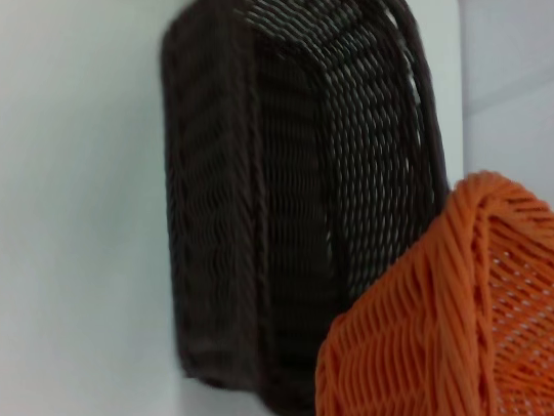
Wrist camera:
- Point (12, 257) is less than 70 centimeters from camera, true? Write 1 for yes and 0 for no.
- 1
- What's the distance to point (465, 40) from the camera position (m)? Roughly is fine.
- Roughly 0.72 meters from the viewpoint.
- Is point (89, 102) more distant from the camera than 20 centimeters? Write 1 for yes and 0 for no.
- 1
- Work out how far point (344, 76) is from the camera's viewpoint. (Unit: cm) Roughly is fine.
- Looks like 49 centimeters.
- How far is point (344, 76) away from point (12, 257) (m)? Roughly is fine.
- Best guess: 0.29 meters.
